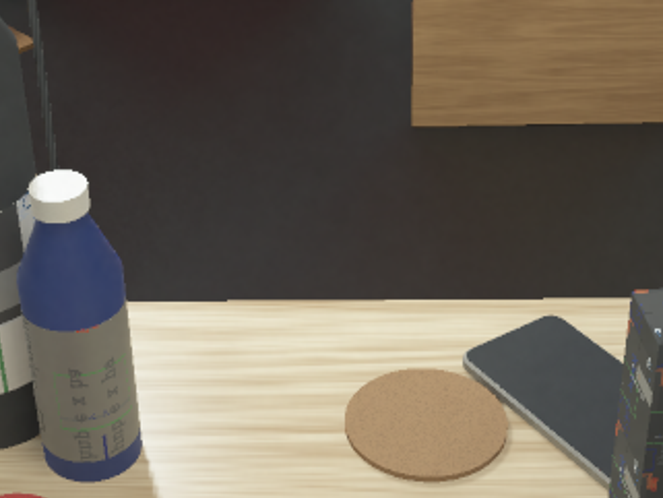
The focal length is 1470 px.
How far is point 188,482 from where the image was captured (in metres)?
0.809

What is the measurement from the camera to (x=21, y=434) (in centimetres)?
83.2

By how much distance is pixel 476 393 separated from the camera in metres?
0.863

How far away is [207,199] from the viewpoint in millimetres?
2243

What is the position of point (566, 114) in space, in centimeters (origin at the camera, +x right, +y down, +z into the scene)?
(37.7, -21.7, 239.6)

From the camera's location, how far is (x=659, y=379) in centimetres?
63.0

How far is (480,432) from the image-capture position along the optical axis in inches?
32.89

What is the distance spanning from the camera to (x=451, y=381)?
87.2 cm

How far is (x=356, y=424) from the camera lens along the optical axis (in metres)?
0.841
